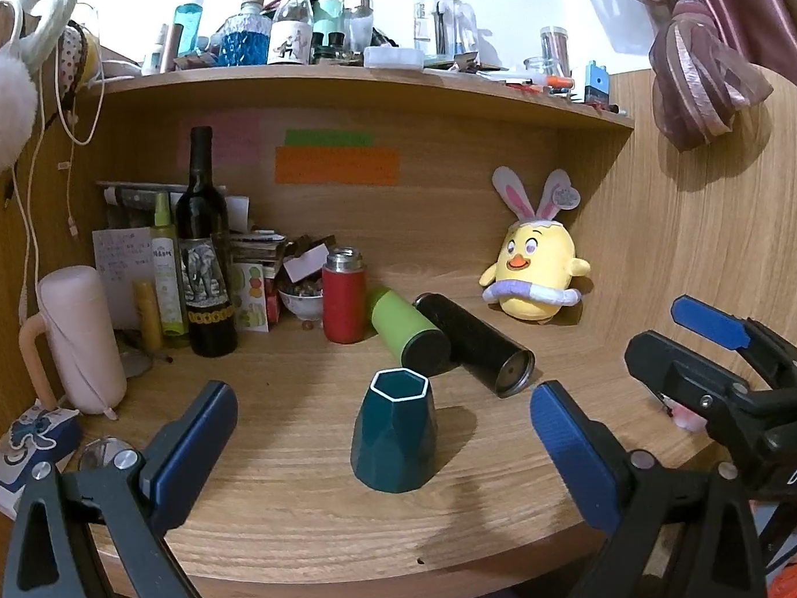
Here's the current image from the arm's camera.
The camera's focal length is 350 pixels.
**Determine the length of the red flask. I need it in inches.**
5.3

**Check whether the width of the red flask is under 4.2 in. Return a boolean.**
true

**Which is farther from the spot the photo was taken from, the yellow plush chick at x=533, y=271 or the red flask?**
yellow plush chick

